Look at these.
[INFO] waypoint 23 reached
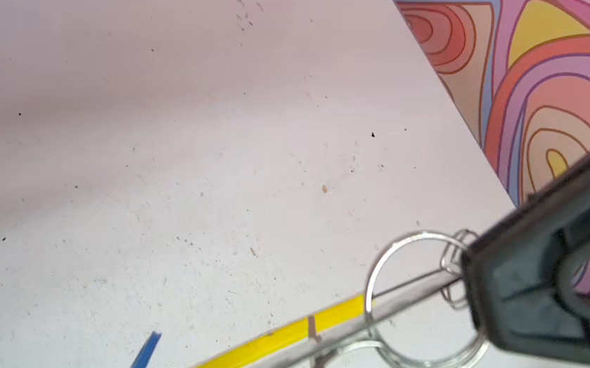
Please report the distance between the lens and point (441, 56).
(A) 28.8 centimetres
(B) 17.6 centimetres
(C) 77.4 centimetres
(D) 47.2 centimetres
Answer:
C
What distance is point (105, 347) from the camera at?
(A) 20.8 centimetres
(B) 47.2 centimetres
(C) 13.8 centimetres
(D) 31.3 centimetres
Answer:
D
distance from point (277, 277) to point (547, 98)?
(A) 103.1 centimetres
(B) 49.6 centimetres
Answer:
B
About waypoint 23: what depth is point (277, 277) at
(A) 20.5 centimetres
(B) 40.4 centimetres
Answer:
B
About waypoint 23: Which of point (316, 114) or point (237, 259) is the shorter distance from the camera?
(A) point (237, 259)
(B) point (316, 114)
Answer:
A
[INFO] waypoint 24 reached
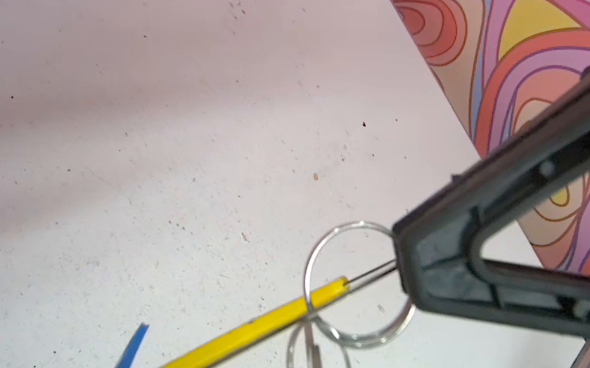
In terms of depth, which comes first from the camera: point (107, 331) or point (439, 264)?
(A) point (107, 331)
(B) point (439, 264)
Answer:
B
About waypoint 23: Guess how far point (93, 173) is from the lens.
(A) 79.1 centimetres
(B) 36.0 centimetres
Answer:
B
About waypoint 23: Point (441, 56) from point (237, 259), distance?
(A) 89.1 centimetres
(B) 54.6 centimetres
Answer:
B
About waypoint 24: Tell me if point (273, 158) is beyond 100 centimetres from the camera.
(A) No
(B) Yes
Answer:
A
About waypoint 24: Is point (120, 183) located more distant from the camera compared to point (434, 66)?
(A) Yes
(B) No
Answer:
B
